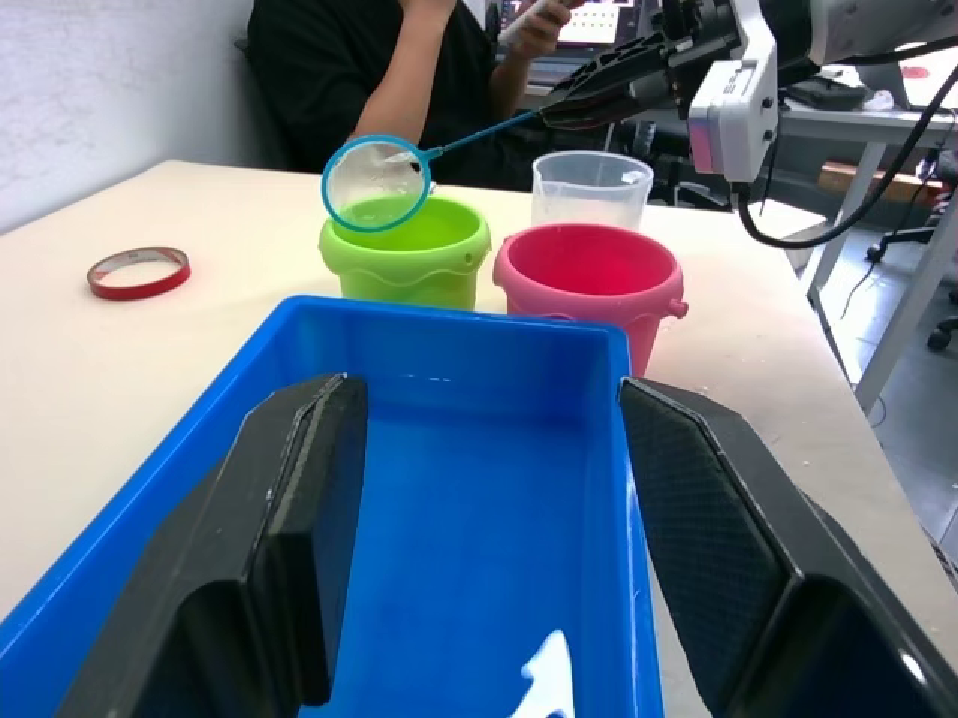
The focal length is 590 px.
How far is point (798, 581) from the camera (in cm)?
5.5
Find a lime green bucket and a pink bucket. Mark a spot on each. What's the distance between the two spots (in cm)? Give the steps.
Lime green bucket: at (424, 262), depth ≈ 33.6 cm
Pink bucket: at (587, 272), depth ≈ 35.2 cm
Gap across the image ≈ 9.6 cm
Depth gap = 35.2 − 33.6 = 1.6 cm
Distance = √(gap across the image² + depth gap²) = √(9.6² + 1.6²) = 9.7 cm
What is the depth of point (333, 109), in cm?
83.6
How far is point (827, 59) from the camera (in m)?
0.240
